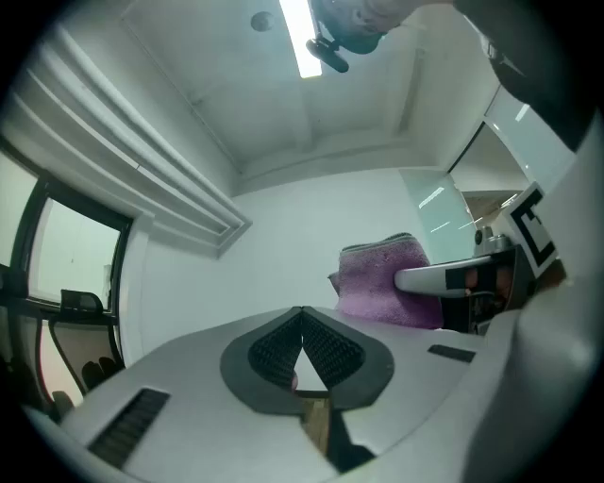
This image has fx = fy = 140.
Prompt: How much distance separates the camera from the spot at [308, 282]?
Response: 133 centimetres, roughly.

Prompt: Give the 3D distance separating the cloth at [383, 278] and the spot at [315, 141].
Response: About 226 centimetres apart.

Prompt: How far does the spot at [369, 156] lie from the point of view of this shot?
Response: It's about 157 centimetres away.

Prompt: the camera and the cloth at [383, 278] more than 10 centimetres apart? (Y/N)
Response: Y

